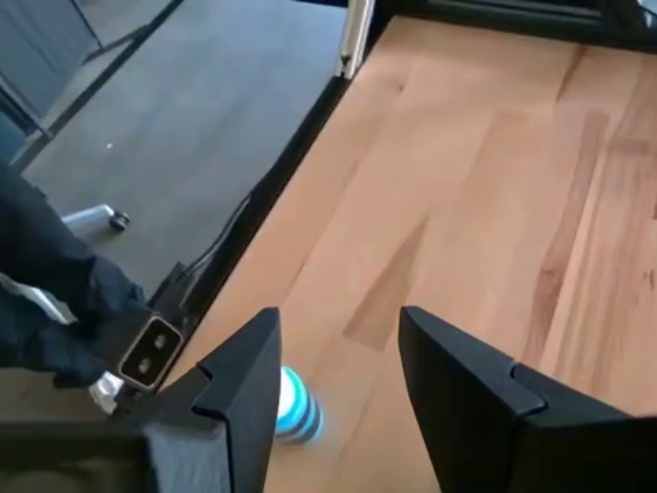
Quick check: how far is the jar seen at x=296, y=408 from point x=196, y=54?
A string stretched from the jar seen at x=296, y=408 to point x=196, y=54 would measure 199.2 centimetres.
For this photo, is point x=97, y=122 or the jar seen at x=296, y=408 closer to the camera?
Between point x=97, y=122 and the jar seen at x=296, y=408, the one closer to the camera is the jar seen at x=296, y=408.
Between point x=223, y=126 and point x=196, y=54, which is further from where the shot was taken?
Between point x=223, y=126 and point x=196, y=54, the one that lies farther from the camera is point x=196, y=54.
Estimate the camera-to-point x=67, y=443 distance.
Point x=67, y=443 sits 3.3 centimetres from the camera.
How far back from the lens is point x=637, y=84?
Point x=637, y=84 is at a depth of 39.5 centimetres.
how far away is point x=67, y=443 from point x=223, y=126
The straight-line distance between point x=223, y=126 and point x=67, y=443 is 170.4 centimetres.
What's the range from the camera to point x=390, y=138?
Relative to the camera, point x=390, y=138 sits at a depth of 40.1 centimetres.
